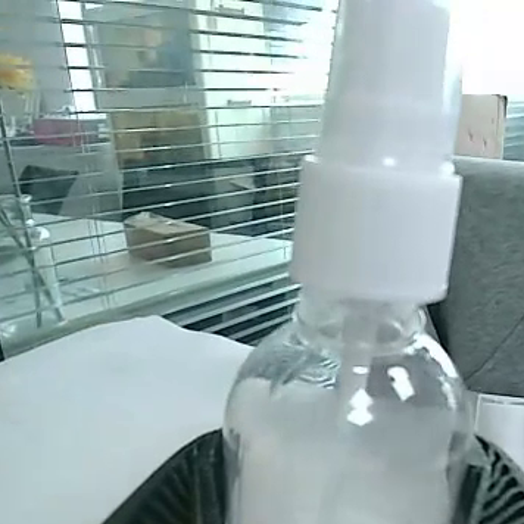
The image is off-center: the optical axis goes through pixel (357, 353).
Q: Tell me the coordinates of the bottle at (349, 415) in the camera's frame of reference, where the axes are x right, y down, z forward, in cm.
A: (-0.1, 1.0, 10.6)
